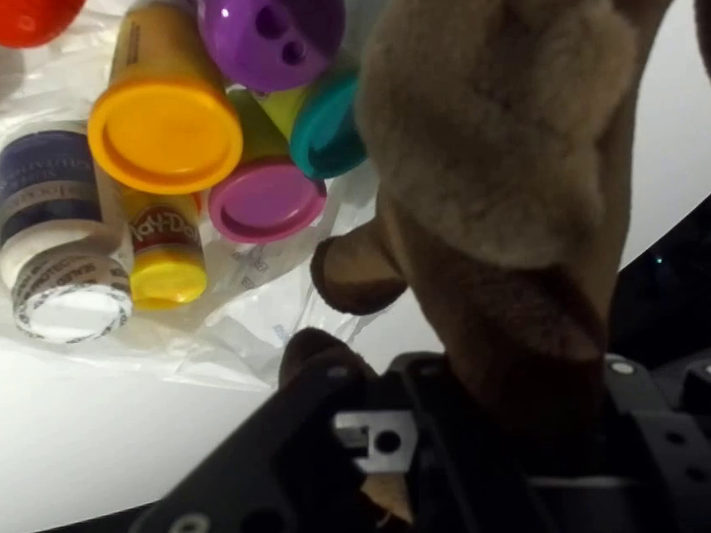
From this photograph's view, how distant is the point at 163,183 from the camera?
22.7 cm

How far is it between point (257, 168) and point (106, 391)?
0.305 metres

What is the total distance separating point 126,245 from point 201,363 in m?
0.079

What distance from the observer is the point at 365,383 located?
121mm

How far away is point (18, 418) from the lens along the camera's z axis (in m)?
0.455

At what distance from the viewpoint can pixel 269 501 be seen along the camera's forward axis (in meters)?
0.090

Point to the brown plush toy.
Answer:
[497, 124]

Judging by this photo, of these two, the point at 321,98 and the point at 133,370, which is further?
the point at 133,370

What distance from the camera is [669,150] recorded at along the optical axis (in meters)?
0.474

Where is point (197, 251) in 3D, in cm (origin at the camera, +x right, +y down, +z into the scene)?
(-7.3, -0.7, 28.5)

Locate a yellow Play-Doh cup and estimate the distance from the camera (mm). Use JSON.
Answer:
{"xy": [167, 261], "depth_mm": 272}

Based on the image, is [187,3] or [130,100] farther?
[187,3]

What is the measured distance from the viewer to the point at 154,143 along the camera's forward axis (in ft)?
0.707

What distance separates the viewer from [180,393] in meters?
0.519

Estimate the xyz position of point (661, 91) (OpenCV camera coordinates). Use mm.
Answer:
(208, -119, 403)

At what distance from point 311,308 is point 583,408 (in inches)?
8.84

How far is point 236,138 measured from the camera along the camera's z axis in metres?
0.216

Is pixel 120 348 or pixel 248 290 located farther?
pixel 248 290
